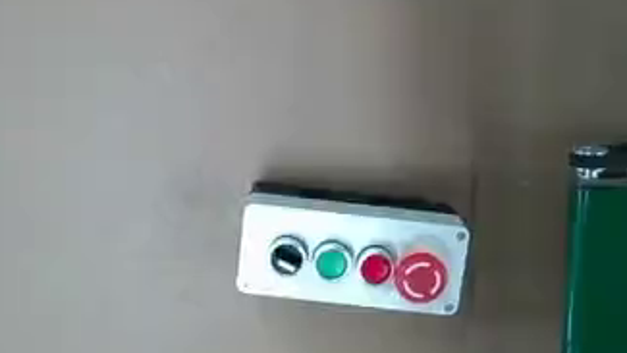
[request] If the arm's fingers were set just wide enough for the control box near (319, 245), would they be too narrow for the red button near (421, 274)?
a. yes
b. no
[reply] b. no
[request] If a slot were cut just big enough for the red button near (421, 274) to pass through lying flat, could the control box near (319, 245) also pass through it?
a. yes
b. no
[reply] b. no
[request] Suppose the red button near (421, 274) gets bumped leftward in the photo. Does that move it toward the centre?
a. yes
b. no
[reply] a. yes
